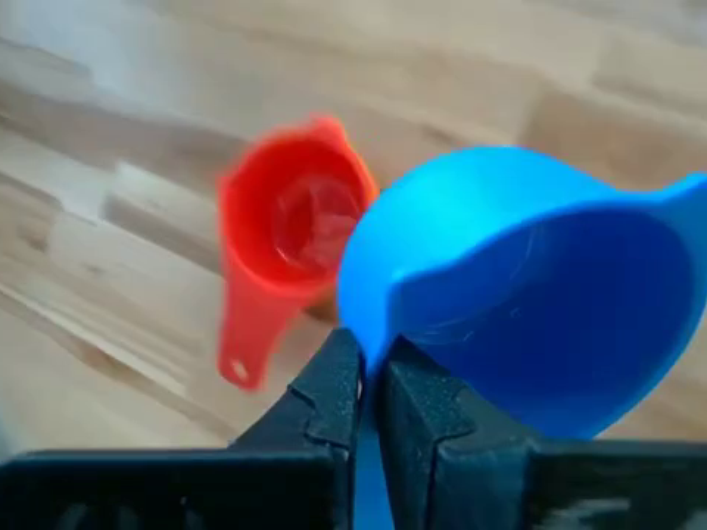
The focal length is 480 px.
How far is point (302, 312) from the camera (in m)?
0.298
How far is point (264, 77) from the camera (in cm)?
30.9
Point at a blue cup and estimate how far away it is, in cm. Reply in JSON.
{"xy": [533, 270], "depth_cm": 14.2}
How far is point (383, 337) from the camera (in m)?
0.086
